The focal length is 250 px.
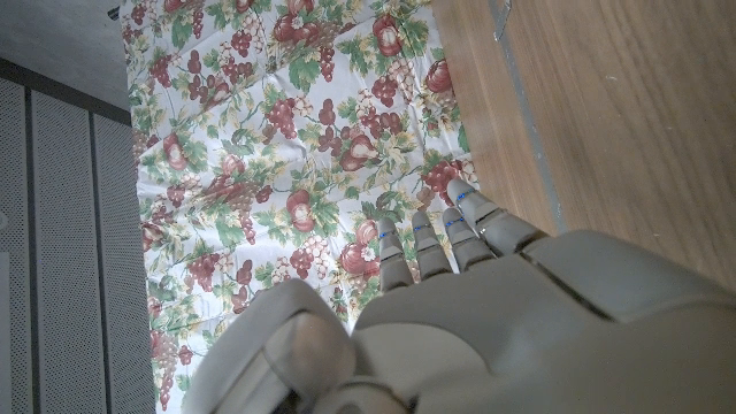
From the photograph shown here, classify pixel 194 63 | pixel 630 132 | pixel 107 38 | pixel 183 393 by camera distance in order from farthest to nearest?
pixel 107 38
pixel 194 63
pixel 183 393
pixel 630 132

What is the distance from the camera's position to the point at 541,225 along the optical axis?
269mm

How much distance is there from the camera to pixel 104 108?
122.1 cm

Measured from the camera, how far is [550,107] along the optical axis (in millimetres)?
204

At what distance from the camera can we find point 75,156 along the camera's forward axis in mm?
1087

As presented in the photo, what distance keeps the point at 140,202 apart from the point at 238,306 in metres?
0.41

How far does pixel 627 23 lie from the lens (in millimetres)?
124

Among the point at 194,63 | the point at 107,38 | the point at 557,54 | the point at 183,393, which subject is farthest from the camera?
the point at 107,38

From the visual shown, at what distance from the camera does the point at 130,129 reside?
129.1cm

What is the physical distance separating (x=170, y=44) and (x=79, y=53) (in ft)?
2.17

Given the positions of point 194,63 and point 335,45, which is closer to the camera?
point 335,45

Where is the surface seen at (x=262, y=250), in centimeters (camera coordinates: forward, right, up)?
(61.0, -25.5, -6.7)

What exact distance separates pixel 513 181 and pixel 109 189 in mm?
1586

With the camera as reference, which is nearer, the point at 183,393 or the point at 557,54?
the point at 557,54

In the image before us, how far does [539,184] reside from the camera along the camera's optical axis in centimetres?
25.0

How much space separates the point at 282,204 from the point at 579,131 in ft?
1.72

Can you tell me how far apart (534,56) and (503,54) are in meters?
0.06

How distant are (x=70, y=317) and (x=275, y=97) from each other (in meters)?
1.11

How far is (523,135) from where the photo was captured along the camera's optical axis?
0.26 metres

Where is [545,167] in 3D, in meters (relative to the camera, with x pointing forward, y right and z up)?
(0.232, 0.160, 0.044)

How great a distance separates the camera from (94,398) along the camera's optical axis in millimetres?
940

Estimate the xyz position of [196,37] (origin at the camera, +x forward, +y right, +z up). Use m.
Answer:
(0.698, -0.474, 0.459)

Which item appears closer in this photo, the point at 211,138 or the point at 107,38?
the point at 211,138
